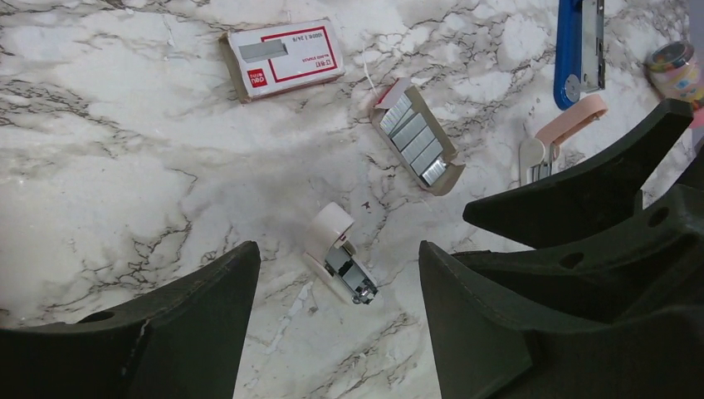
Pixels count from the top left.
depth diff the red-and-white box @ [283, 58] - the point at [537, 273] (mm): 68
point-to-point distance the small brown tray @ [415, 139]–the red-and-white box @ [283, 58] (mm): 116
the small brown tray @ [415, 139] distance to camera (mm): 278
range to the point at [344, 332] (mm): 263
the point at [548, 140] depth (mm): 325
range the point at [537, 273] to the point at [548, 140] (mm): 221
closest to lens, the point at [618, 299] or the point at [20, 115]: point at [618, 299]
